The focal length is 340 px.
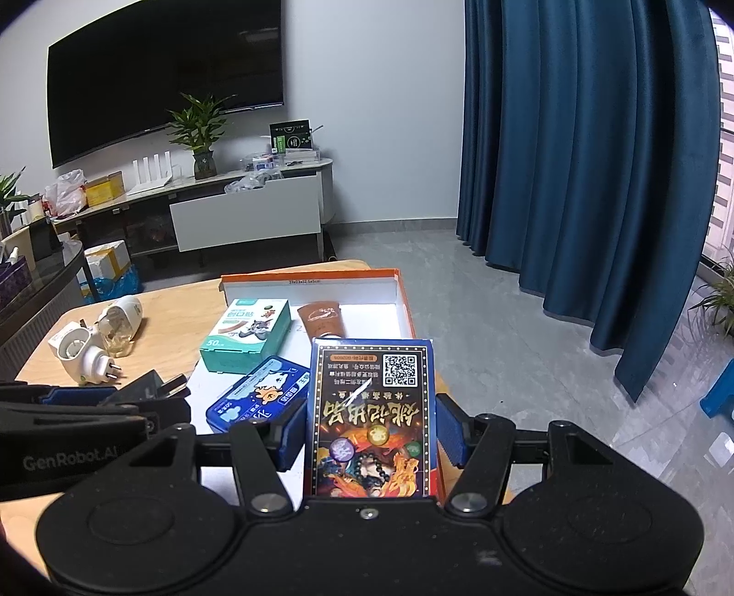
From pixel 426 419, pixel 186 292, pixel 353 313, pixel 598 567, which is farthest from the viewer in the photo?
pixel 186 292

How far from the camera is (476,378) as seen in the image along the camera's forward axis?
0.863 metres

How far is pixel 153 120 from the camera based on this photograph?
3.886 ft

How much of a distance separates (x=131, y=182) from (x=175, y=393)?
1.800 m

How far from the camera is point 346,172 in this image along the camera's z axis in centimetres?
160.2

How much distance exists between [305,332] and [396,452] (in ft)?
0.878

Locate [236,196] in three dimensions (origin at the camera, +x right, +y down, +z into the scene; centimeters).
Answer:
(-49.5, -47.4, 115.8)

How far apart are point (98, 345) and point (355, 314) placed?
0.326m

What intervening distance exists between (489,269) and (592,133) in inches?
30.81

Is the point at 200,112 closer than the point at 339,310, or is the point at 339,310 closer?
the point at 339,310

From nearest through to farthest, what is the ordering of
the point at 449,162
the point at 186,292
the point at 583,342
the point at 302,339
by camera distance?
the point at 302,339 → the point at 186,292 → the point at 583,342 → the point at 449,162

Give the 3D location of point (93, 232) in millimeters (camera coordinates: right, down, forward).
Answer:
(-1274, -418, 1167)

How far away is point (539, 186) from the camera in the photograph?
3.412 feet

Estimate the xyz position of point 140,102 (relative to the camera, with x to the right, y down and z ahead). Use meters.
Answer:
(-1.091, -1.057, 1.110)

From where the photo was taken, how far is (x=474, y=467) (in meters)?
0.069

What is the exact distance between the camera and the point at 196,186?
1198mm

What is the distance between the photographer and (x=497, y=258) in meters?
1.409

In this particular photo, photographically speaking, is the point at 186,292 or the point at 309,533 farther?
the point at 186,292

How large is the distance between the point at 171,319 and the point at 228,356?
17.7 cm

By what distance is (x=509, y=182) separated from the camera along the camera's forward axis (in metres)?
1.211

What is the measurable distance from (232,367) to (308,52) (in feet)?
5.290

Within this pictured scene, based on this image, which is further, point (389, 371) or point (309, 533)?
point (389, 371)

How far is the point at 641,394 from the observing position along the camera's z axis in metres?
0.735
